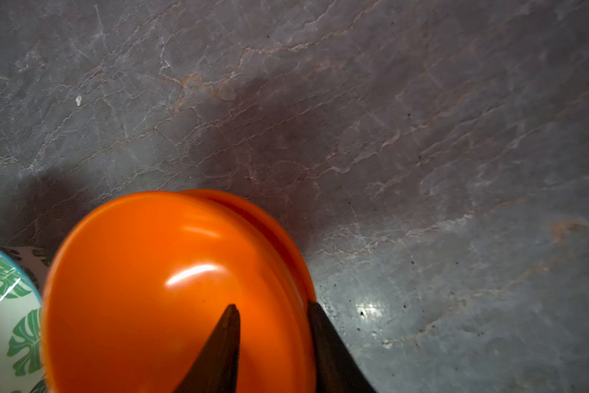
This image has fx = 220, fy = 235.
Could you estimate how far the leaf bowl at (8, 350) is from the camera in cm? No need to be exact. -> 17 cm.
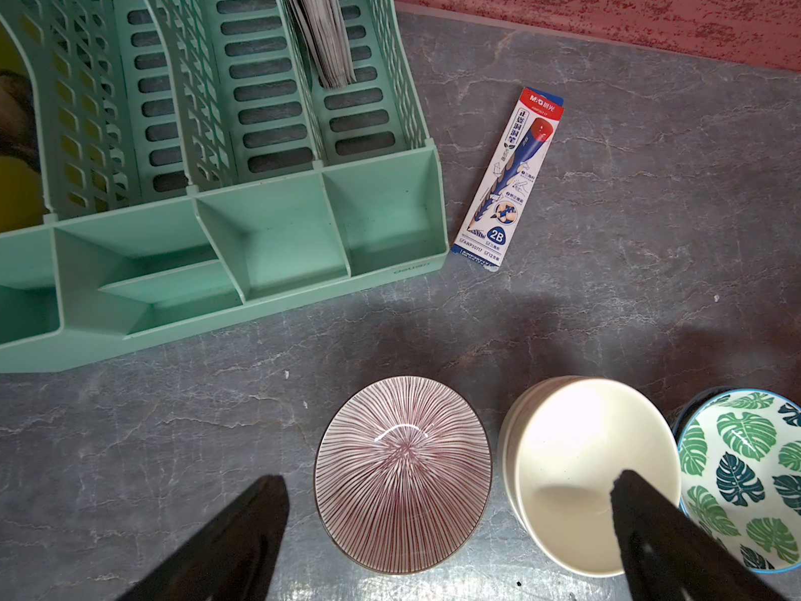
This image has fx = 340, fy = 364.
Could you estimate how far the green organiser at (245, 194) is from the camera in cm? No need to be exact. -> 23 cm.
